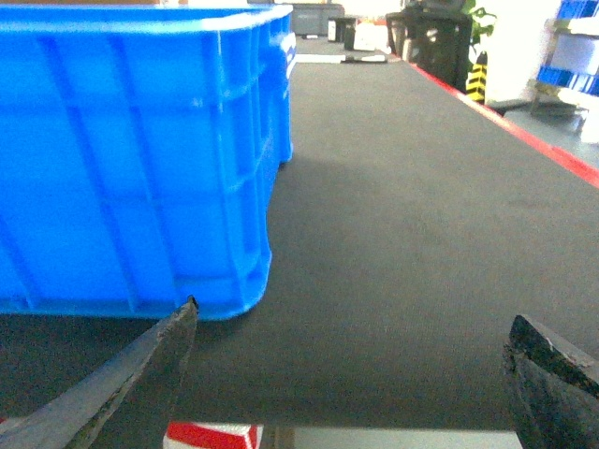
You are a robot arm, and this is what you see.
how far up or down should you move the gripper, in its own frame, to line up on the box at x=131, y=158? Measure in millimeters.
11 mm up

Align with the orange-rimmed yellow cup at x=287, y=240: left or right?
not visible

